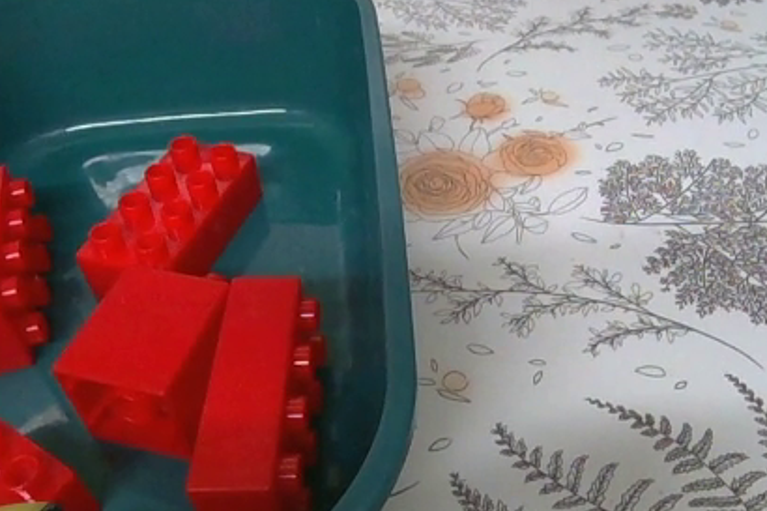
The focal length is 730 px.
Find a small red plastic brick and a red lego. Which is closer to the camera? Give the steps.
Small red plastic brick: pixel (131, 373), depth: about 17.9 cm
Red lego: pixel (178, 219), depth: about 23.0 cm
Depths: 17.9 < 23.0
Answer: small red plastic brick
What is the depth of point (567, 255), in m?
0.255
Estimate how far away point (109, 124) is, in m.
0.297
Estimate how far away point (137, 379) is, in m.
0.178
